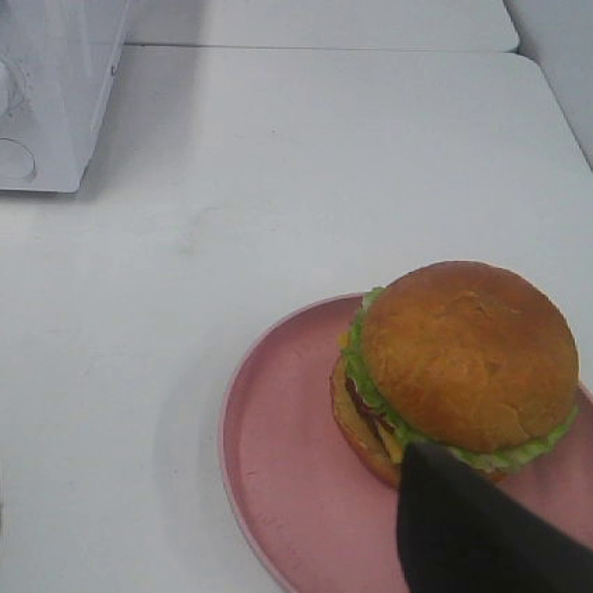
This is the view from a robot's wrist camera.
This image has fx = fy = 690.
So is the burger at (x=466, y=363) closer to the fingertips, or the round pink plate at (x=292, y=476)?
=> the burger
